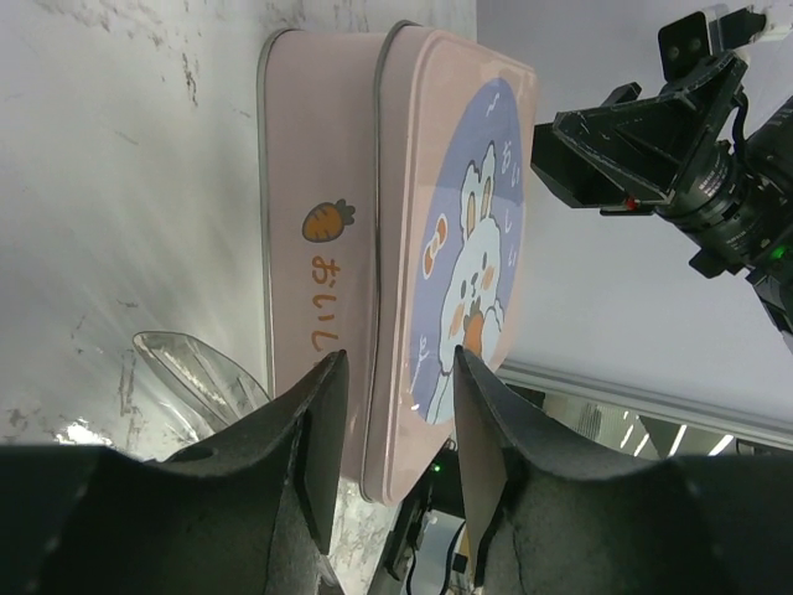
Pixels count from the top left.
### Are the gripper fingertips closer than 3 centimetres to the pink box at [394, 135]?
no

